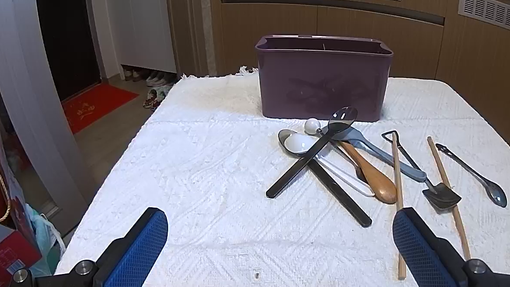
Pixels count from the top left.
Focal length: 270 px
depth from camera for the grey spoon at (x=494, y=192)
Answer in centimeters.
approx. 24 cm
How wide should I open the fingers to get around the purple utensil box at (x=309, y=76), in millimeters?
approx. 178 mm
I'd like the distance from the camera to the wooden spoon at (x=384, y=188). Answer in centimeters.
approx. 26 cm
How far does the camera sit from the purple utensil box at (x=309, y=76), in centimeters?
approx. 36 cm
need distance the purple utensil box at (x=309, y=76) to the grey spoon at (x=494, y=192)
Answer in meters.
approx. 0.29 m
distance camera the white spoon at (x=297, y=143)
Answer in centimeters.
approx. 33 cm
